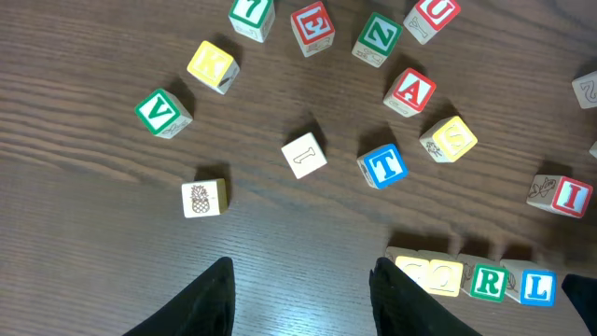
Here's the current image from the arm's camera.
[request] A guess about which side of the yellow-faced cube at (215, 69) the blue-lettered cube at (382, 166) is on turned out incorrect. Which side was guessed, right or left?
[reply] left
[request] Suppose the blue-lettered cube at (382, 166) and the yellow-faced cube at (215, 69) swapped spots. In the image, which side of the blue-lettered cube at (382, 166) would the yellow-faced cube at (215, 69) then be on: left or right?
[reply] right
